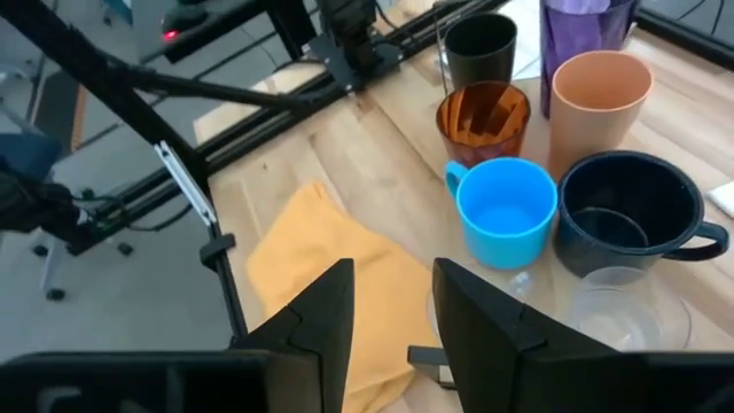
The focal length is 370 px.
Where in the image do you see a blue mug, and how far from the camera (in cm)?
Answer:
(505, 212), 40.7 centimetres
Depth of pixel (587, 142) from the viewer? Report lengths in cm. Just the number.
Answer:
35.4
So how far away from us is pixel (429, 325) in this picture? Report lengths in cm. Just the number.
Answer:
41.8
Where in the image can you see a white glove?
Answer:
Not in frame
